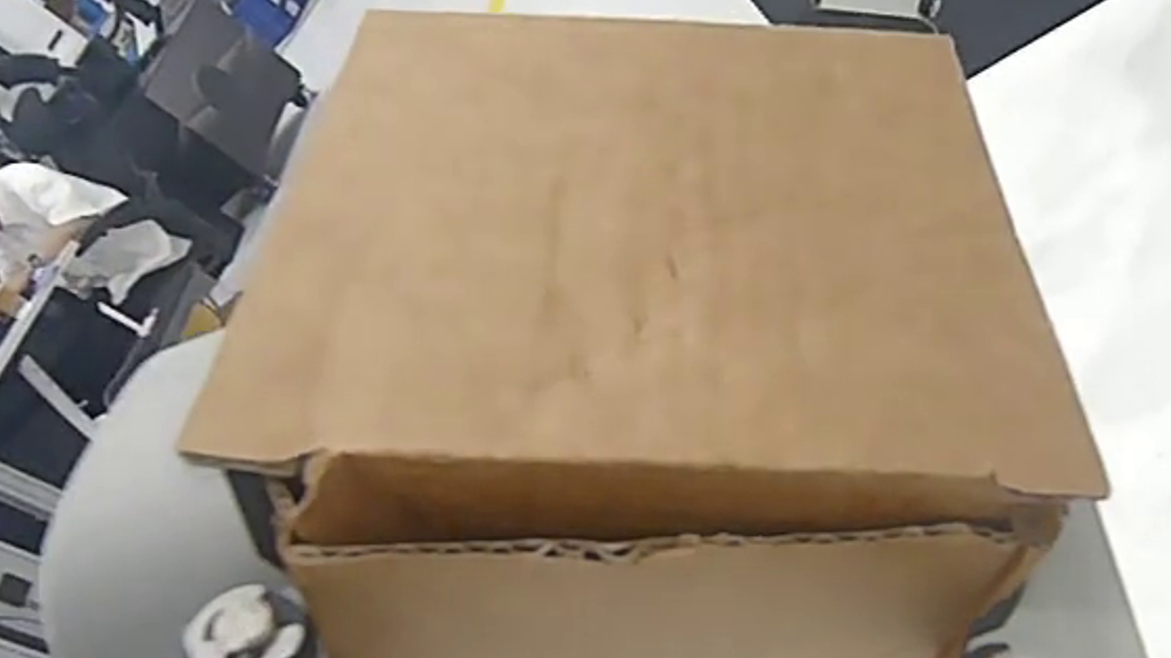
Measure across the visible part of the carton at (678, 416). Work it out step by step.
Real span ≈ 8.7 cm
Endpoints: (194, 407), (1088, 425)
Span in the image = sqrt((1088 - 194)^2 + (425 - 407)^2) = 894 px
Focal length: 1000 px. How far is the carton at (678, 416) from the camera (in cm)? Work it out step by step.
Depth = focal length * real span / span in the image = 1000 * 8.7 / 894 = 9.7 cm
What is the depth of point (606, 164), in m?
0.12
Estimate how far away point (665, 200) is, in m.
0.12
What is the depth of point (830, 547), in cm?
9.5
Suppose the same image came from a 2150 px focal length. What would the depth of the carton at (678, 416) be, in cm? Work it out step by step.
Depth = focal length * real span / span in the image = 2150 * 8.7 / 894 = 20.9 cm
